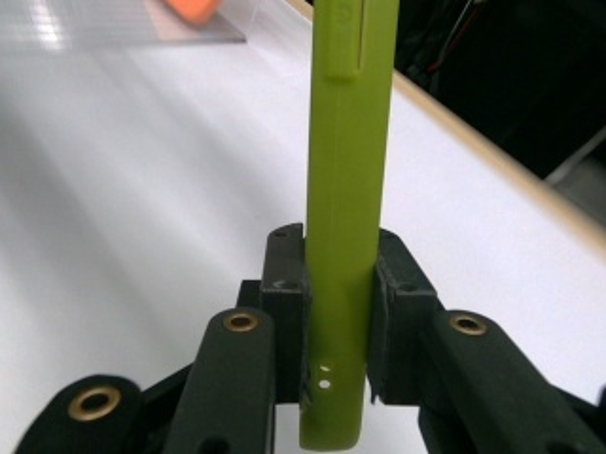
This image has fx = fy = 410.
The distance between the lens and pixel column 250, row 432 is 4.8 cm.
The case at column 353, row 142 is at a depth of 7.9 cm.
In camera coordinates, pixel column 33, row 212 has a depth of 16.7 cm.
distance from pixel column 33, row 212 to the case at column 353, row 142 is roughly 15.1 cm
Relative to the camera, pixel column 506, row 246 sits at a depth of 27.9 cm.
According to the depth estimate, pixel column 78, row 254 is 16.2 cm from the camera.
